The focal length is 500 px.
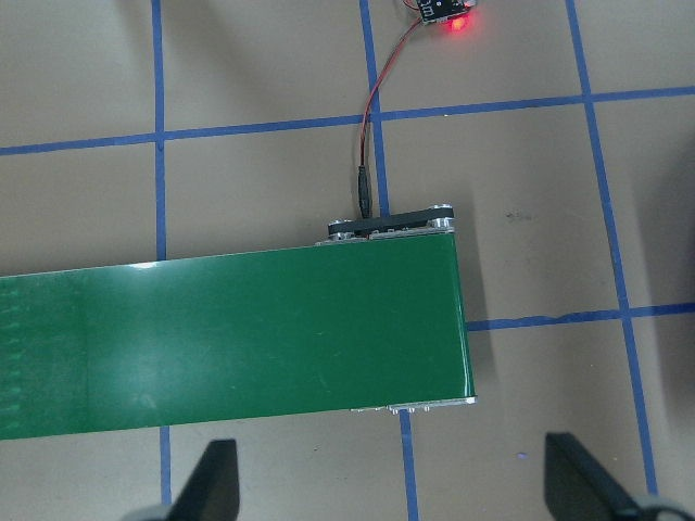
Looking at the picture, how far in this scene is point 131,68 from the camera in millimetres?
556

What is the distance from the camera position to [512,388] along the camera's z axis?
506 mm

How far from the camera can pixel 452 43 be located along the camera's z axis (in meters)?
0.556

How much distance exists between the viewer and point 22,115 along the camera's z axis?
55.0 cm

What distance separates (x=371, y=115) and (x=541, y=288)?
25.6 cm

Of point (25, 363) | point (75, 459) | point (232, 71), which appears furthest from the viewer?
point (232, 71)

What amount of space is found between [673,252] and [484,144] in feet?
0.741

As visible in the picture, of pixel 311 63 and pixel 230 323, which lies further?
pixel 311 63

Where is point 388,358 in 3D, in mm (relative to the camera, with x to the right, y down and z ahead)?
(32, 87, 441)

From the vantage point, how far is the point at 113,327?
447 mm

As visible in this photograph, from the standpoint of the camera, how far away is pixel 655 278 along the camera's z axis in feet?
1.704

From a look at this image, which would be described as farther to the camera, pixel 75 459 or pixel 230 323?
pixel 75 459

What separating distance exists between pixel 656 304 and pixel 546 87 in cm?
25.7

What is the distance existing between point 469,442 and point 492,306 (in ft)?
0.451

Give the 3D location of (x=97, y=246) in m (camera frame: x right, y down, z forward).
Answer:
(-0.269, -0.014, 0.529)

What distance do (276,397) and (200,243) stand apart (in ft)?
0.622

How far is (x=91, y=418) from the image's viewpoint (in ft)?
1.428

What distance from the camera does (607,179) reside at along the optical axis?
0.534 meters

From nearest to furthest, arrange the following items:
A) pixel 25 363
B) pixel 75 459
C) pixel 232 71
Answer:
1. pixel 25 363
2. pixel 75 459
3. pixel 232 71

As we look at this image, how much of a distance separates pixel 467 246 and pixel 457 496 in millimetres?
249

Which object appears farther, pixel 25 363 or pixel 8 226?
pixel 8 226

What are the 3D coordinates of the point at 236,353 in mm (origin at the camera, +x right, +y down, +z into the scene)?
(-102, 82, 443)

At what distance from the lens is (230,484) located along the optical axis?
0.137m
